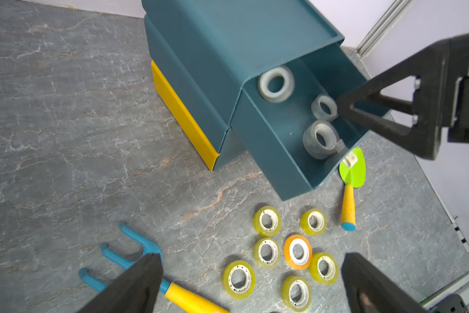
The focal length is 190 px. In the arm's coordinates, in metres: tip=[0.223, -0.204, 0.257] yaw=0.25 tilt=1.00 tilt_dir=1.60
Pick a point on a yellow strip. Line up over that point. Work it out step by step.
Yellow strip: at (205, 148)
Spot straight below the gripper: (198, 264)
Offset right in the image ~ -0.012 m, after correcting for the viewing angle (in raw pixels, the point is right of the landing spot)
Offset up in the image ~ 0.159 m
Image right, in the arm's axes = (cos(yaw), sin(yaw)) = (cos(0.25), sin(0.25)) = (0.969, 0.247)
Image up, in the arm's axes = (-sin(yaw), cos(yaw)) = (-0.247, 0.969)
Move = offset right * image right + offset up * image up = -0.012 * (0.969, 0.247) + 0.159 * (-0.247, 0.969) = (-0.051, 0.151) m
New position = tip + move = (0.223, -0.204) + (-0.051, 0.151) = (0.172, -0.053) m
Distance to move = sqrt((-0.051)**2 + 0.151**2) = 0.159 m
Lined up before moving (within 0.02 m)? 0.159 >= 0.02, so no
